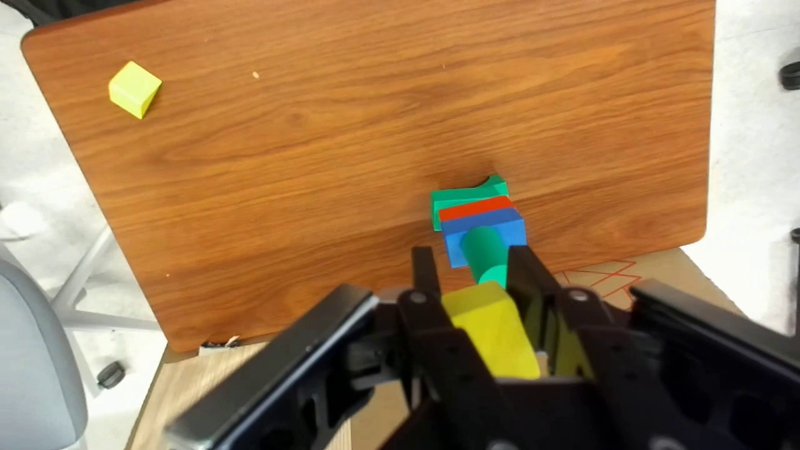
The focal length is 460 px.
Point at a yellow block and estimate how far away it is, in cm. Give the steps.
Position in the image: (134, 85)
Endpoints: (121, 107), (144, 69)
Span in pixels = sqrt((144 - 121)^2 + (107 - 69)^2) = 44 px
Physical span: about 3.8 cm
Depth = focal length * physical span / span in pixels = 460 * 3.8 / 44 = 39.7 cm
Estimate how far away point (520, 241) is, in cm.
35.0
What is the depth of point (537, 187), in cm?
45.7
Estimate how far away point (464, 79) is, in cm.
41.4
